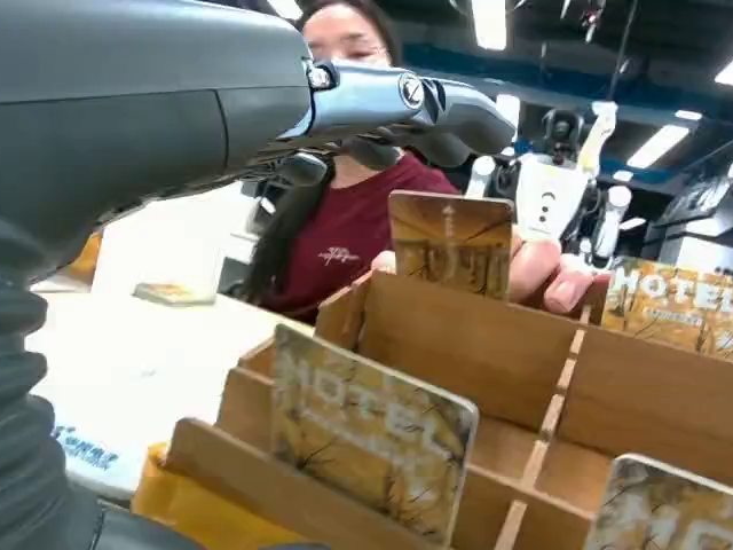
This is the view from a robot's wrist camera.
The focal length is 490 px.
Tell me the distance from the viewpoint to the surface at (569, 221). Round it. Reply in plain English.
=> It's about 170 cm away.
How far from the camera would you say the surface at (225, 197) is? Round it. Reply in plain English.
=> Close to 64 cm.
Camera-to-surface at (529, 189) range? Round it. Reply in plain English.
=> Looks like 168 cm.
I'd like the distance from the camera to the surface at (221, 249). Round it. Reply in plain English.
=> Its depth is about 66 cm.
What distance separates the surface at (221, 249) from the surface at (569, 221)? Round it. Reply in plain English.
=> Just about 138 cm.
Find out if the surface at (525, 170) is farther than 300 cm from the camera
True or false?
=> False
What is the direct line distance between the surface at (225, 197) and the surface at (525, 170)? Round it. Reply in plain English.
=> 130 cm
